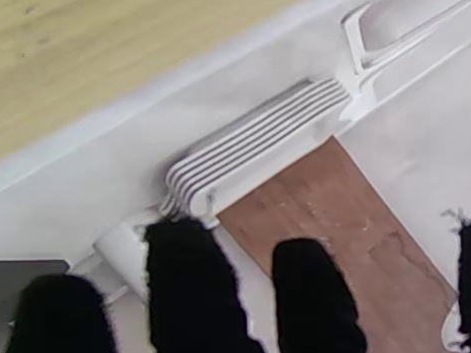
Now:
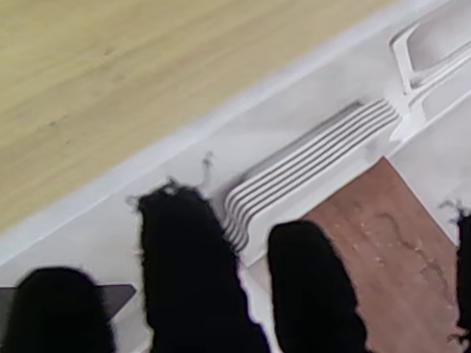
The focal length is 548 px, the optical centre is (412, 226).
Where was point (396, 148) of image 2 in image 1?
[345, 128]
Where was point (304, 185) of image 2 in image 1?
[250, 162]
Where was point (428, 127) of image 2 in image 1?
[378, 108]
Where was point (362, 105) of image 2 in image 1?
[311, 83]
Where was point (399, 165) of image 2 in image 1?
[348, 145]
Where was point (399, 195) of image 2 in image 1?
[347, 174]
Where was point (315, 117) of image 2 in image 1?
[262, 94]
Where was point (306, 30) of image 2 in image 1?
[251, 2]
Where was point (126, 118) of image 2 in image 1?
[55, 85]
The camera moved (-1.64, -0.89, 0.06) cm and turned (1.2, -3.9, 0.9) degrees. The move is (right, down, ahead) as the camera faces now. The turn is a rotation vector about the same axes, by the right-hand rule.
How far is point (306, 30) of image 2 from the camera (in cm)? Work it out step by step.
In image 1: (251, 2)
Lens distortion: small
With the camera's turn undone = (251, 2) rotated by (-1.2, 3.9, -0.9) degrees = (289, 21)
Shift in x = 289 - 306 = -17 px
Pixels from centre = 289 - 412 = -123 px
Depth = (focal length * move right - pixels from centre * move ahead) / shift = (548 * (-1.64) - (-123) * 0.06) / (-17) = (-898.72 - (-7.38)) / (-17) = -891.34 / (-17) = 52.4 cm
